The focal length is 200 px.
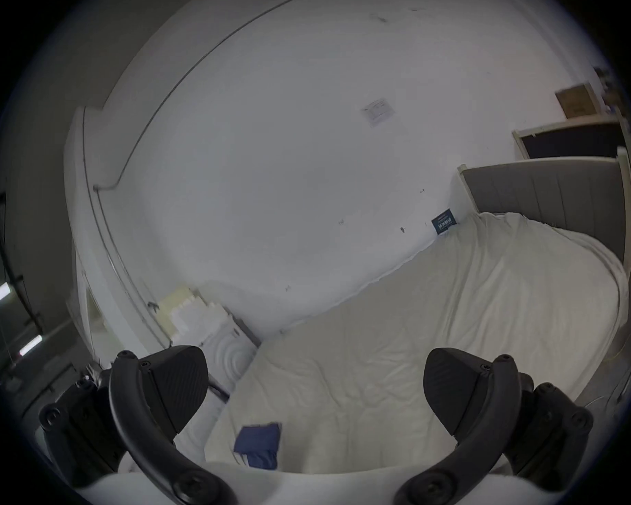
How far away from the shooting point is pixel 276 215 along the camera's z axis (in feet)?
4.597

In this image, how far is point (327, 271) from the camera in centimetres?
144.7

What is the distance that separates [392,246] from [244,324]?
4.970 feet

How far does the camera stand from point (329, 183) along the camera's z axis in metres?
1.278

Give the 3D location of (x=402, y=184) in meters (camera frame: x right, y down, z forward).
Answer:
(0.595, -0.464, 1.194)

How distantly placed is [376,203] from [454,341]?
100.0 cm

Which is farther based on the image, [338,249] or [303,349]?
[338,249]

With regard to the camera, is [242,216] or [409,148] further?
[242,216]

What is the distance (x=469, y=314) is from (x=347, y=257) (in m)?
0.944

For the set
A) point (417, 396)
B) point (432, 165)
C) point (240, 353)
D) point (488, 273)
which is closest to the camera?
point (417, 396)

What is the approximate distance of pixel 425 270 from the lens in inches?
37.74

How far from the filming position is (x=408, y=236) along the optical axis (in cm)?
127.8

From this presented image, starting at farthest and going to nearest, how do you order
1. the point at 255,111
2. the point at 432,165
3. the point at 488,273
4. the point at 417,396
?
the point at 255,111 → the point at 432,165 → the point at 488,273 → the point at 417,396

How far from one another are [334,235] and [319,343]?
2.389ft

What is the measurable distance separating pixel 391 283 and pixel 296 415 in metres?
0.867

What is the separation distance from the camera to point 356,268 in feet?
4.601

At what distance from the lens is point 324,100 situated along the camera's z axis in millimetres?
1115

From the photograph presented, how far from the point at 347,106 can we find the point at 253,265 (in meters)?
1.409

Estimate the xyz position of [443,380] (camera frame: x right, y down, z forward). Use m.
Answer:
(0.057, 0.057, 0.062)

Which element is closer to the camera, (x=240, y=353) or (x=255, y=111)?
(x=255, y=111)

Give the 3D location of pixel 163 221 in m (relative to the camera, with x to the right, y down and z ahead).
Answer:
(-1.585, -0.324, 1.611)

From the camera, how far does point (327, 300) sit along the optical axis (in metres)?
1.509

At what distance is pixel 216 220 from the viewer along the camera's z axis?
149.6 cm
